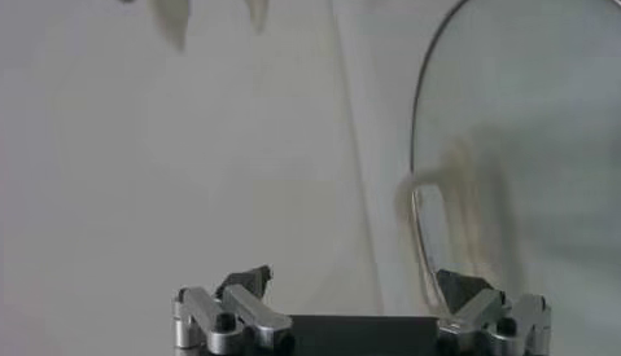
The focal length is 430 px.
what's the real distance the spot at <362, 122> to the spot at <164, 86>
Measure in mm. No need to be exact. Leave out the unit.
262

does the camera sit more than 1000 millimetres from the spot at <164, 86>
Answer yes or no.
No

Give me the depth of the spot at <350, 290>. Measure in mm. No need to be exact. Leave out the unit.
606

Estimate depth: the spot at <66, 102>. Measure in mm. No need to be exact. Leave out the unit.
551

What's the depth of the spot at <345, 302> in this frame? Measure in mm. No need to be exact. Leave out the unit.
605

